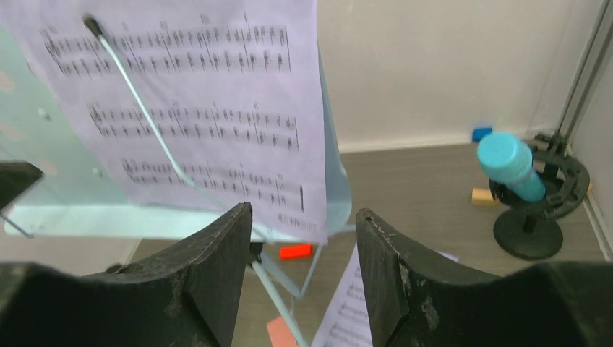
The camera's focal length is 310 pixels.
### Along the gripper's pointing direction, would the sheet-music page at pixel x=220, y=56 lie beyond a 0.04 metres advance? Write 1 for yes and 0 for no.
1

### The blue microphone — how far ahead of the fingertips along the approach axis? Use metres. Reply in plain English.
That'd be 0.116 metres.

### gripper to the sheet-music page at pixel x=220, y=56: go left or go right? Reply in plain English.
It's left for the sheet-music page at pixel x=220, y=56.

### What left-right shift would put the TCP in line with the blue microphone? Use metres. Reply in plain English.
About 0.182 metres right.

